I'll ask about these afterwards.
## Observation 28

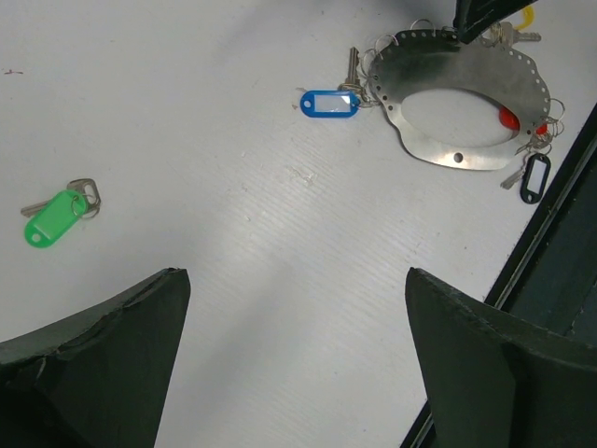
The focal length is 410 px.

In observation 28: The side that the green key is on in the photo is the left.
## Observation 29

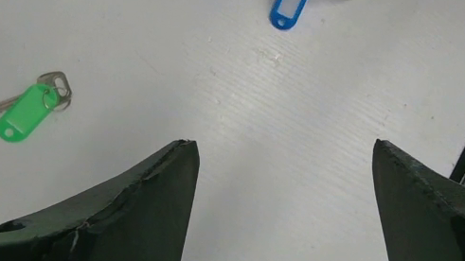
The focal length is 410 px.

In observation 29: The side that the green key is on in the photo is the left.
